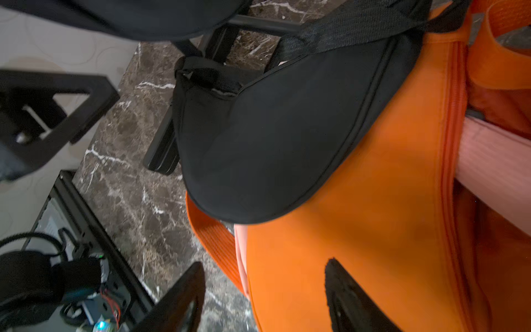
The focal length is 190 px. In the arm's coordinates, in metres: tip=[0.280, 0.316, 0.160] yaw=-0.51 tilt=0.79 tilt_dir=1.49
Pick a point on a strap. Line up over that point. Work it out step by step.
Strap: at (216, 239)
Where the gripper would land: (298, 247)
Offset right in the image: about -0.130 m
Offset up in the image: about -0.007 m (measured parallel to the ground, though from here the point appears above the landing spot)
Image right, in the arm's axes = (cos(yaw), sin(yaw)) = (cos(-0.51), sin(-0.51)) = (0.873, -0.488)
Image up, in the arm's axes = (-sin(yaw), cos(yaw)) = (0.488, 0.873)
Move = offset right * image right + offset up * image up = -0.130 * (0.873, -0.488) + (-0.007) * (0.488, 0.873) = (-0.117, 0.057) m
Target = tip + move = (0.280, 0.316) + (-0.117, 0.057) = (0.163, 0.373) m
Distance to move = sqrt((-0.117)^2 + 0.057^2) = 0.130 m
Lined up already (within 0.02 m)? 0.130 >= 0.02, so no
